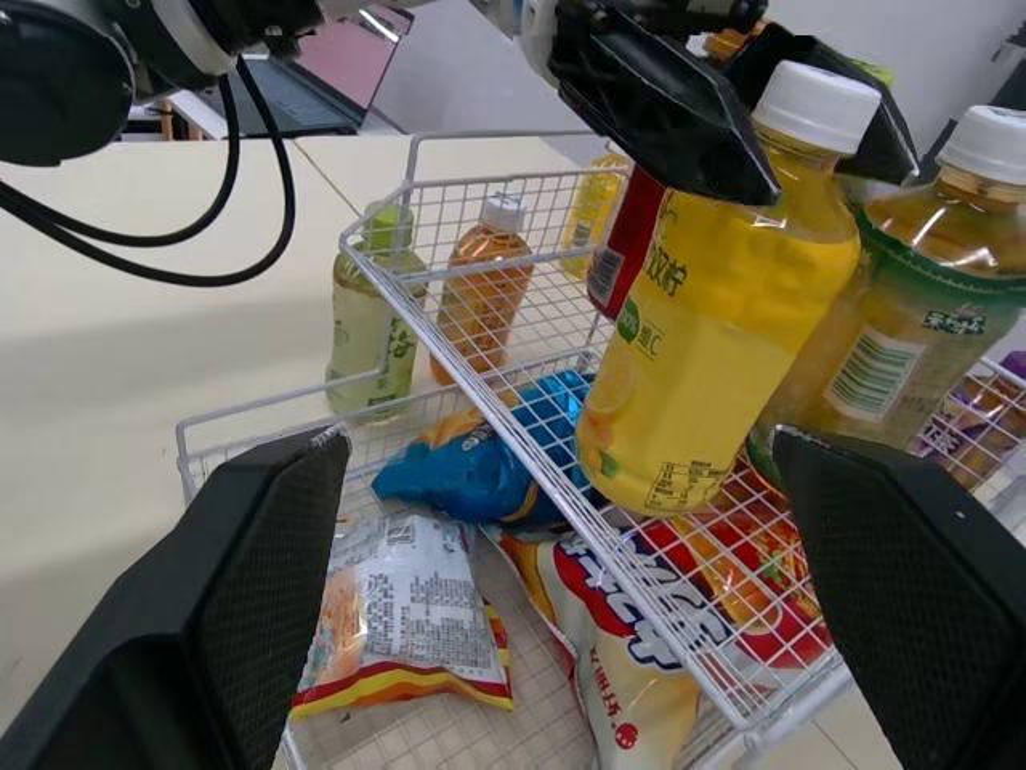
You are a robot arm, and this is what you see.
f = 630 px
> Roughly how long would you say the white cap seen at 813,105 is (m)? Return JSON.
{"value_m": 0.028}
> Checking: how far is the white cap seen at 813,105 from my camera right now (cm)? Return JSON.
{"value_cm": 15.8}
